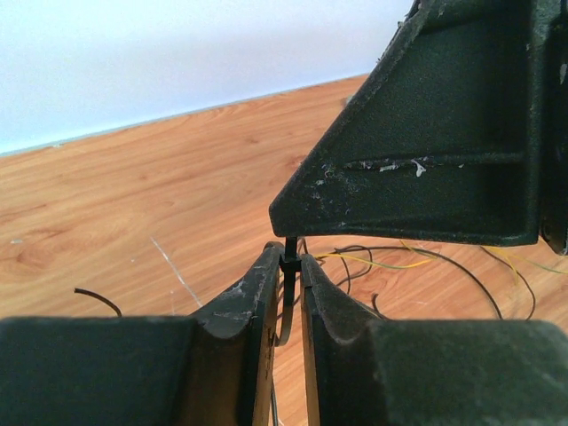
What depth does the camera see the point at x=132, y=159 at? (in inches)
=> 16.6in
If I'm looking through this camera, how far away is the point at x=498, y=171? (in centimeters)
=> 9.4cm
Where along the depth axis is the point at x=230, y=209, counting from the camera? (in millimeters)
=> 392mm
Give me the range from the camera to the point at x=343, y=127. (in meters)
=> 0.103m
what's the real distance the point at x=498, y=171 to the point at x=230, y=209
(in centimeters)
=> 32.3cm
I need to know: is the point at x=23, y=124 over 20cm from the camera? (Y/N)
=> Y
